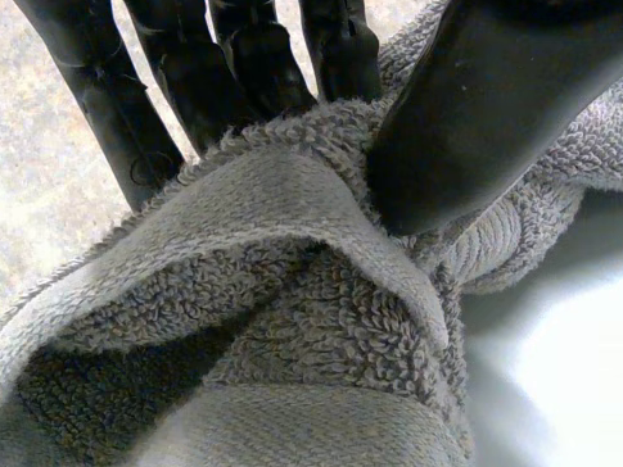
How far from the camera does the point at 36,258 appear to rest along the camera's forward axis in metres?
0.558

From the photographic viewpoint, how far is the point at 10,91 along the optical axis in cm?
51.2

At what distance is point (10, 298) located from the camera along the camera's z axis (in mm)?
558

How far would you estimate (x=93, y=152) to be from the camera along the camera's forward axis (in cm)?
55.1

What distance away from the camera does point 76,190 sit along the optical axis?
0.555m

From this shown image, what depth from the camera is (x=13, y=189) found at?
0.534 meters

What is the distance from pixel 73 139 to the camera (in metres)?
0.541
